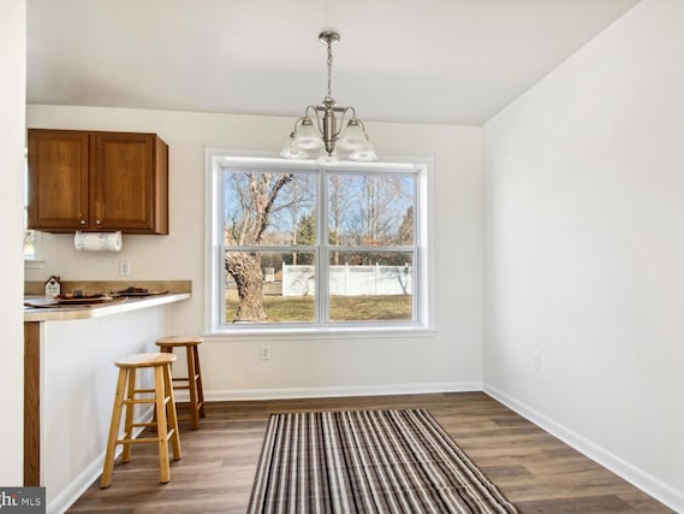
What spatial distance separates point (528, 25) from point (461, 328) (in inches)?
101

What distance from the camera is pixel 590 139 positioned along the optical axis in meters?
2.43

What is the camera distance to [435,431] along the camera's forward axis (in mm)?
2787

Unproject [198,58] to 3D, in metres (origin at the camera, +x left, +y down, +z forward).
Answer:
(0.97, -1.34, 2.66)

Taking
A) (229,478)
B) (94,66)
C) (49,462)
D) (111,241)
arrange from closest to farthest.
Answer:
(49,462)
(229,478)
(94,66)
(111,241)

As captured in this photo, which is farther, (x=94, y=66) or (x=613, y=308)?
(x=94, y=66)

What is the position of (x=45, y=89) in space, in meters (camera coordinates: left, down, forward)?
(2.33, -1.31, 3.11)

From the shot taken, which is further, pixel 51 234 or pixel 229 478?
pixel 51 234

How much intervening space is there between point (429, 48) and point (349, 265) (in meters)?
2.05

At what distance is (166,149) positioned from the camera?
3509mm

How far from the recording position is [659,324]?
1961 mm

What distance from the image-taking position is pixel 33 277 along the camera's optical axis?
3.35m

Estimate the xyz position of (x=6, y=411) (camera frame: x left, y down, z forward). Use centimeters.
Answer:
(90, 42, 107)

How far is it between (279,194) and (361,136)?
1841 mm

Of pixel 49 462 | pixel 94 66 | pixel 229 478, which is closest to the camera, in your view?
pixel 49 462

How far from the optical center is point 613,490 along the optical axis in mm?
2061

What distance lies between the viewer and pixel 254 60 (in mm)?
2691

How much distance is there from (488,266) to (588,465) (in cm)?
181

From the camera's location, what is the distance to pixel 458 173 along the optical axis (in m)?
3.84

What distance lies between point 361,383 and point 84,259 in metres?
2.69

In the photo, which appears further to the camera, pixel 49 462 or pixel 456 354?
pixel 456 354

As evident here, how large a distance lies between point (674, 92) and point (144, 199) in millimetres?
3501

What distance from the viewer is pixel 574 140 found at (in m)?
2.57
